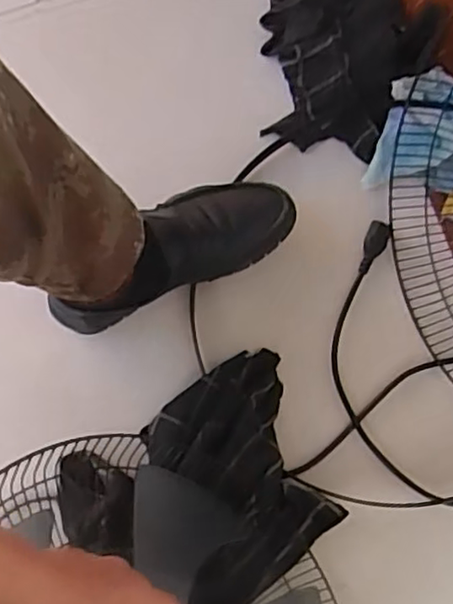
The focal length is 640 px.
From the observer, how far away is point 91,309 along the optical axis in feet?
1.981

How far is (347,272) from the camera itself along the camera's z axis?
2.221ft

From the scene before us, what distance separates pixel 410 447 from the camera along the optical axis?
630 mm

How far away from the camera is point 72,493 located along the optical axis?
0.618m

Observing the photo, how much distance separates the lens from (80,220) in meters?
0.455

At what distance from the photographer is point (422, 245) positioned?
68.2 cm

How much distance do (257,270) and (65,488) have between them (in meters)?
0.291

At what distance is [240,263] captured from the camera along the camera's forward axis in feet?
2.142

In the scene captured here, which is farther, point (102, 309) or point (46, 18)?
point (46, 18)

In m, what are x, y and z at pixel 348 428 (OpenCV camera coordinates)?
(0.124, 0.129, 0.641)

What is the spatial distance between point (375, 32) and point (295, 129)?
0.442 feet

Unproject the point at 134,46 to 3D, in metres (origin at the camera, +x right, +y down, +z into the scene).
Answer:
(-0.120, -0.331, 0.867)

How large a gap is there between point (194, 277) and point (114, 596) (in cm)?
32.4

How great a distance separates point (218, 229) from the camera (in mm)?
634

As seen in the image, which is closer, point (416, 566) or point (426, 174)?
point (416, 566)

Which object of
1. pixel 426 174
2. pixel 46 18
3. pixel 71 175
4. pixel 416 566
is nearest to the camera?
pixel 71 175

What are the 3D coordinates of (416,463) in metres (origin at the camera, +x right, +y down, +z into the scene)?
(0.189, 0.162, 0.624)

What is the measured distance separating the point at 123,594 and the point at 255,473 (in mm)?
220

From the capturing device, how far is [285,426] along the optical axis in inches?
25.13

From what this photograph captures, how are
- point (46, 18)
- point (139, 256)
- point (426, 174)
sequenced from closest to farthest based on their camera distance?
point (139, 256), point (426, 174), point (46, 18)

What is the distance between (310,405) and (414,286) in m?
0.170

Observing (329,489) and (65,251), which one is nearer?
(65,251)

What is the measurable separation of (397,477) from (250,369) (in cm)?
18.1
